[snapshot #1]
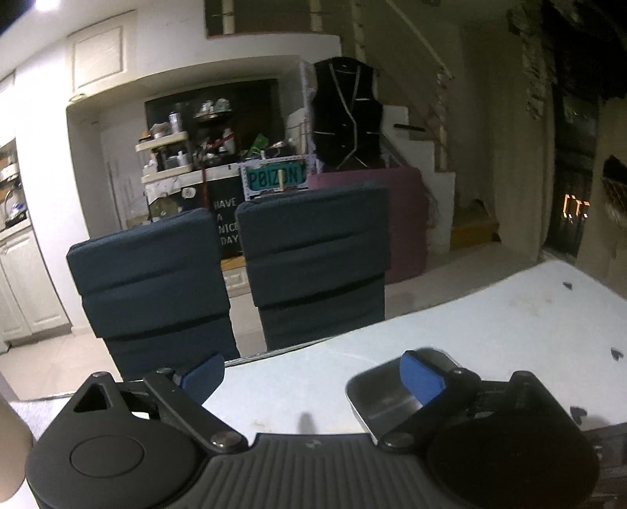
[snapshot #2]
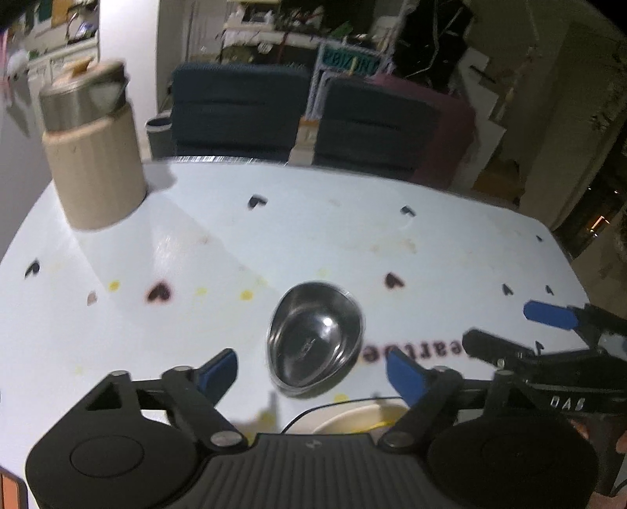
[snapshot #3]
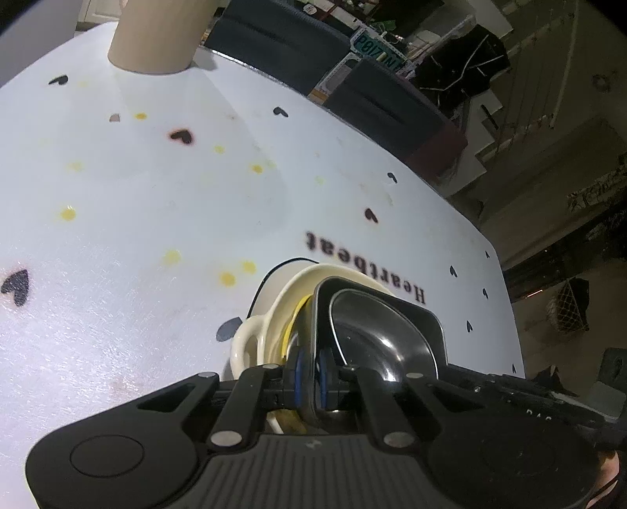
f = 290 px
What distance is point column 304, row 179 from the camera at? 37 cm.
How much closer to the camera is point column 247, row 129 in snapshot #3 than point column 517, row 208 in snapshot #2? 201 cm.
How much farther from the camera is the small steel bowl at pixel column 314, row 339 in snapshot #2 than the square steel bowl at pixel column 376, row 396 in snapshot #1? 5 cm.
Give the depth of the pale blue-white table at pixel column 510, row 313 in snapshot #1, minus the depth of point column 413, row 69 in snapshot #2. -102 cm.
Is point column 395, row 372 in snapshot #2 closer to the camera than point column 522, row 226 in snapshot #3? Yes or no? Yes.
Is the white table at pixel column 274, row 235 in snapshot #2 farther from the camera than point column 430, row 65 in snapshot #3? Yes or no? No.
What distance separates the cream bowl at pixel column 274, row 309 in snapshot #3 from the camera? 19 cm.
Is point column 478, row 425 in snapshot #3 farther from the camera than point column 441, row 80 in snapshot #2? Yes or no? No.
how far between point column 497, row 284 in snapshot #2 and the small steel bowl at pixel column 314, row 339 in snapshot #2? 34 cm.
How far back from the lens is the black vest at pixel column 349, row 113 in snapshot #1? 147 cm.
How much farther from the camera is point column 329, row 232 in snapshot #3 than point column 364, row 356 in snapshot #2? 6 cm.
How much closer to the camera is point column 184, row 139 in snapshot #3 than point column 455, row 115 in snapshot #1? 161 cm.
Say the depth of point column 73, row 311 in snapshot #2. 25 cm.
